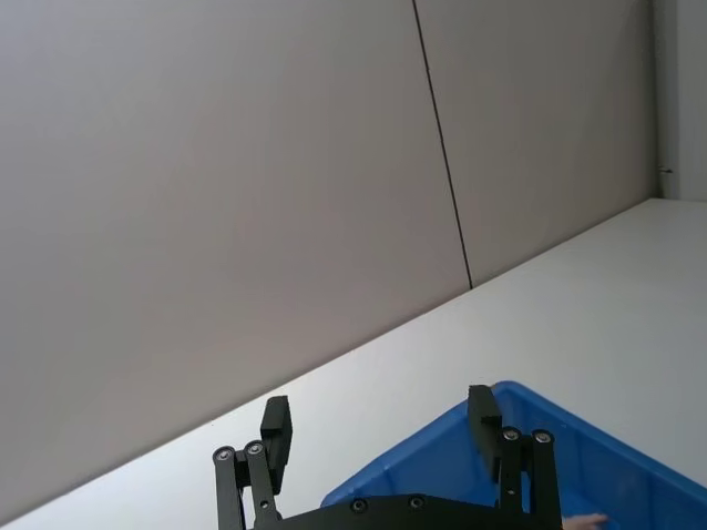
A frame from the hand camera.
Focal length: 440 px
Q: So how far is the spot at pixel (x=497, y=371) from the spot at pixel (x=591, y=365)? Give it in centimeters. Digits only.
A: 9.0
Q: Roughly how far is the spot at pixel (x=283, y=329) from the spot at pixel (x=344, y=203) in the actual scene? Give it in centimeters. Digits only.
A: 16.9
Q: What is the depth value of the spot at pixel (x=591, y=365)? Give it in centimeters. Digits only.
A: 42.7
